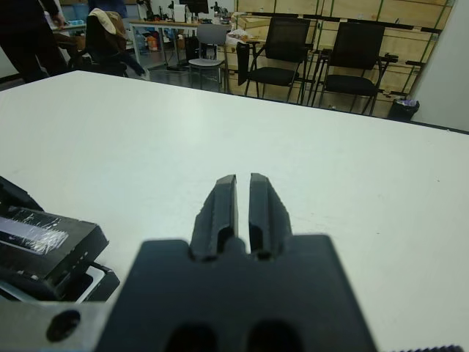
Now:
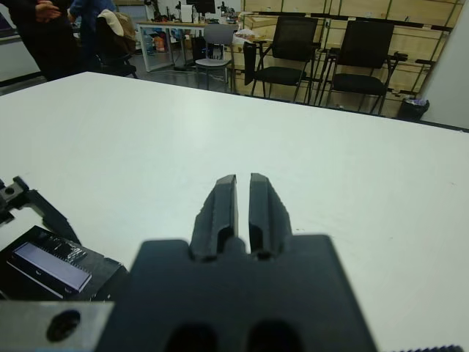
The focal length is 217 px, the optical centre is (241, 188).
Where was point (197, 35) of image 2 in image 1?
[190, 35]
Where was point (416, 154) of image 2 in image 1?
[406, 153]
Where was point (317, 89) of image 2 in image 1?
[310, 90]
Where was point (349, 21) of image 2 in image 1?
[340, 23]
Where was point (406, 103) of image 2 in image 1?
[397, 104]
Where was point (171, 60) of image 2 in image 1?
[164, 60]
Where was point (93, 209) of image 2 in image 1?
[87, 209]
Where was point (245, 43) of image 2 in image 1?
[238, 43]
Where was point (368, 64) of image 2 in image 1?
[360, 66]
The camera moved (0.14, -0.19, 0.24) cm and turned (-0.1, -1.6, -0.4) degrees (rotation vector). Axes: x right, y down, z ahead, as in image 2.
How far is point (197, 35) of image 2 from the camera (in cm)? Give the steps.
Match in image 1: (190, 35)
Lens distortion: small
Corrected for the turn = (190, 35) rotated by (0.1, 1.6, 0.4) degrees = (197, 35)
Parallax in x = 197 - 197 = 0 px, too small to triangulate
Depth by eye ≈ 334.8 cm
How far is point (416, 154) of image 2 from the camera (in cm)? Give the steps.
Match in image 1: (406, 153)
Lens distortion: small
Corrected for the turn = (406, 153) rotated by (0.1, 1.6, 0.4) degrees = (416, 153)
Parallax in y = 153 - 154 = -1 px, too small to triangulate
Depth by eye ≈ 37.5 cm
